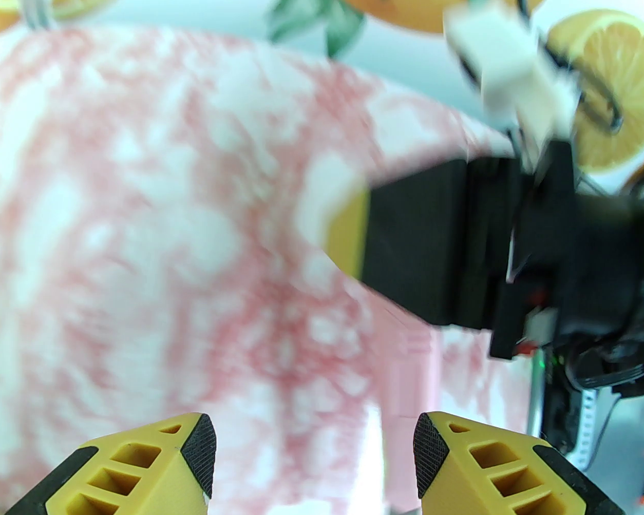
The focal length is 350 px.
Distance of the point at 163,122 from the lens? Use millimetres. Approx. 249 mm.
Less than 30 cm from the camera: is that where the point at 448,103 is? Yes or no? No.
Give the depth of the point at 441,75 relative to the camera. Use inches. Approx. 14.2 in.
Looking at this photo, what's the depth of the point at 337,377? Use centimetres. Approx. 21.8 cm.
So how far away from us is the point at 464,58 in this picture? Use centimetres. Approx. 12.3 cm.
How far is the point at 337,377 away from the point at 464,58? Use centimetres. Approx. 19.8 cm.
